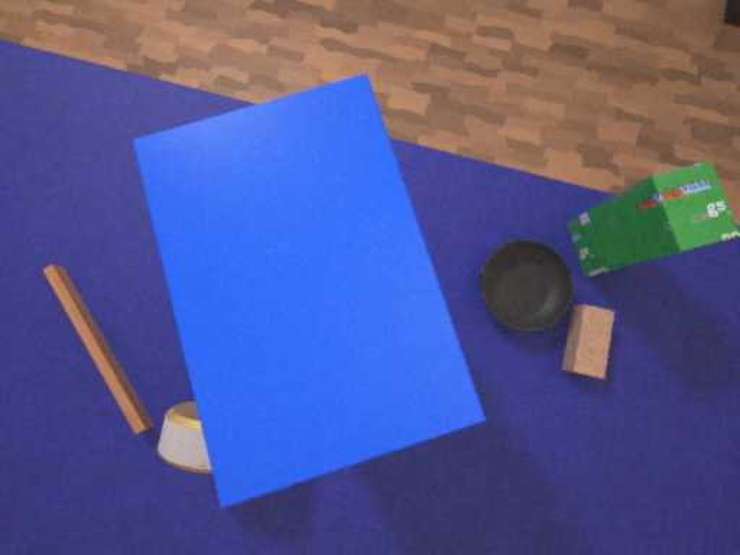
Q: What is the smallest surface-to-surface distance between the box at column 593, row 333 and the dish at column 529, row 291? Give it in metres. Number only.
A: 0.013
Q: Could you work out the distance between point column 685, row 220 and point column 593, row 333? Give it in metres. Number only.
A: 0.126
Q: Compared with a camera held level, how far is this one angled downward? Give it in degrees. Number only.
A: 82
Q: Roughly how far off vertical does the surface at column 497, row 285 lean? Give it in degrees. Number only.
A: 90
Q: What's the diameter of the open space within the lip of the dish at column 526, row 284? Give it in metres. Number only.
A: 0.084
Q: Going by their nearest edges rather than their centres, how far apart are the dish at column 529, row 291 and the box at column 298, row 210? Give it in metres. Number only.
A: 0.081
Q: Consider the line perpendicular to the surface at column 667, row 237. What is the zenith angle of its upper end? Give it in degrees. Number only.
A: 89
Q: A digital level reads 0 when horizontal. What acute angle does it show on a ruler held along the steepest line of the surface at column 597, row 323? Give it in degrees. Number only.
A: 0
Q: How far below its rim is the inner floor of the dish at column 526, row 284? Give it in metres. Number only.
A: 0.020
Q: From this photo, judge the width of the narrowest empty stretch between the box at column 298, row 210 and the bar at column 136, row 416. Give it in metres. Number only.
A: 0.152
